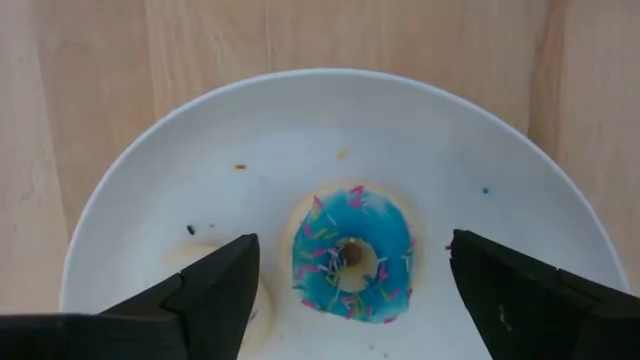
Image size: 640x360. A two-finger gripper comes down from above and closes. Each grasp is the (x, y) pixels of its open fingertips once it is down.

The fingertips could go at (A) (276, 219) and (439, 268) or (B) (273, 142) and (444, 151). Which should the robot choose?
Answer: A

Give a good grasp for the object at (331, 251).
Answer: [[272, 237], [437, 247]]

